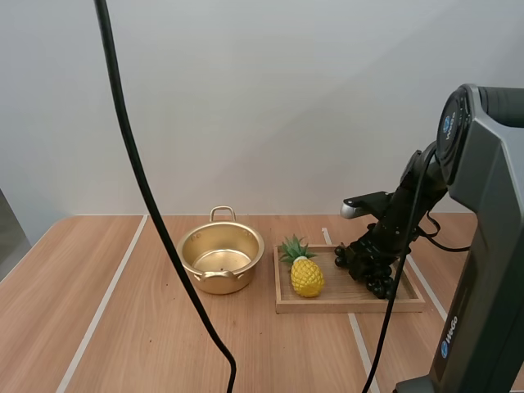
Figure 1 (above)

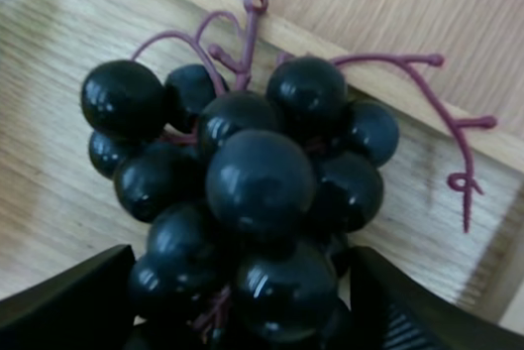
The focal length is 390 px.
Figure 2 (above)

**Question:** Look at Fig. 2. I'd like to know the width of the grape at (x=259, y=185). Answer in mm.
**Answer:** 21 mm.

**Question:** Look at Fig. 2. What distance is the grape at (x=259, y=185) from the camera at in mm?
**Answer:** 68 mm.

